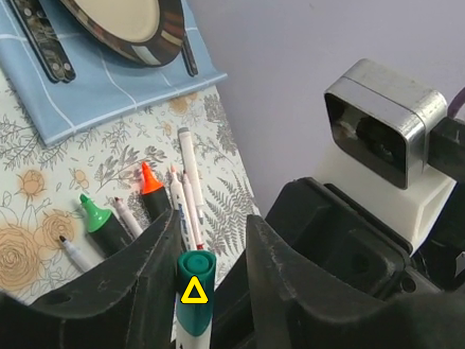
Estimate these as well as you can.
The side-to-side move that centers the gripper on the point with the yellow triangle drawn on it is 0.2 in left.
